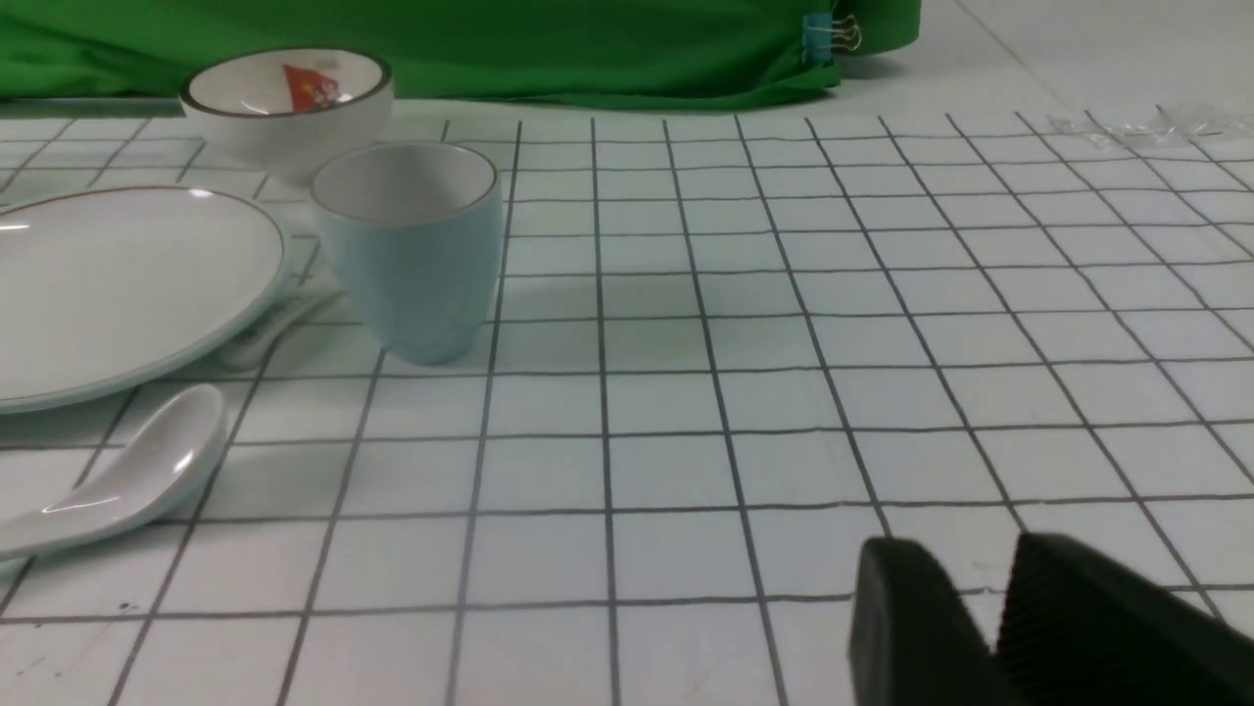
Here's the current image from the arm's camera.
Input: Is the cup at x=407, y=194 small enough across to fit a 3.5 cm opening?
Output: no
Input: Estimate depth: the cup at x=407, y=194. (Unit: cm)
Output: 37.8 cm
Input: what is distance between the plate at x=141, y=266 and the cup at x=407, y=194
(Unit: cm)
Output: 15.2 cm
